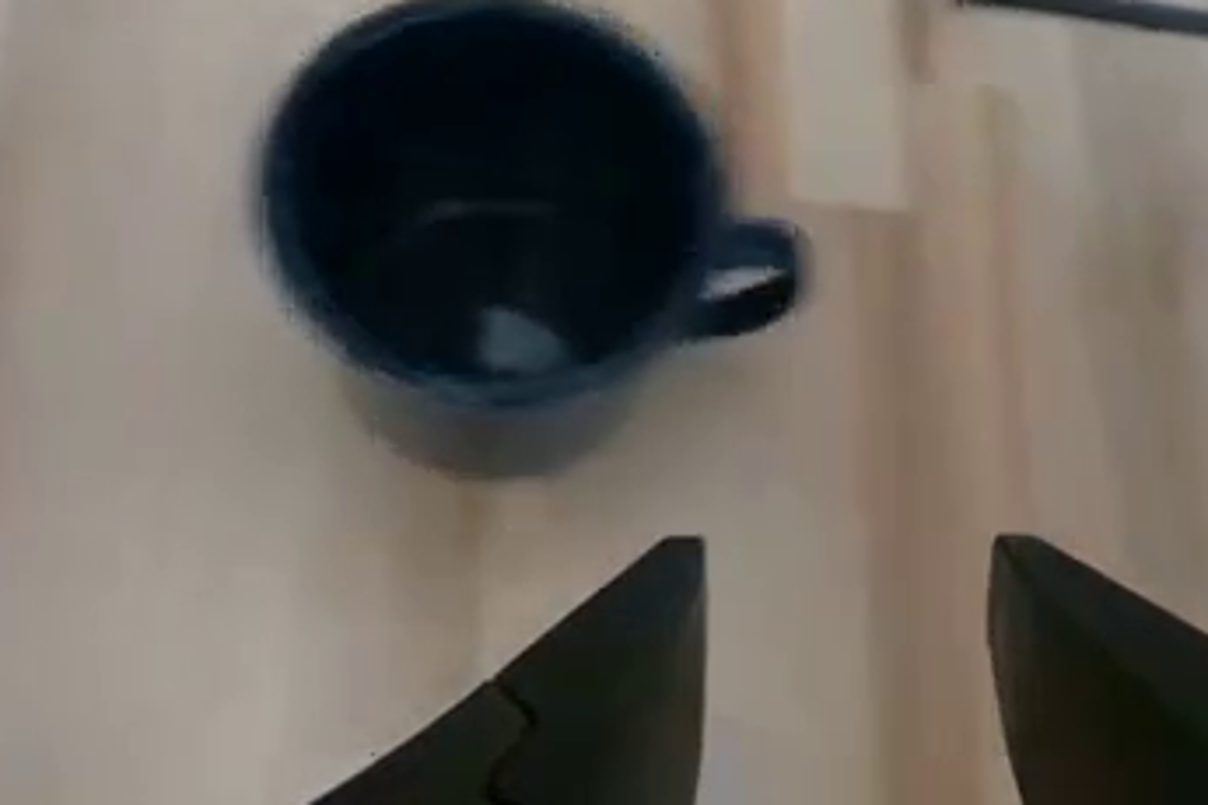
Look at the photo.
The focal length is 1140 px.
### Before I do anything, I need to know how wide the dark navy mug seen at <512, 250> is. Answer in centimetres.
Approximately 9.8 centimetres

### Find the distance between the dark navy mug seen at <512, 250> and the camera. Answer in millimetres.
Approximately 339 millimetres

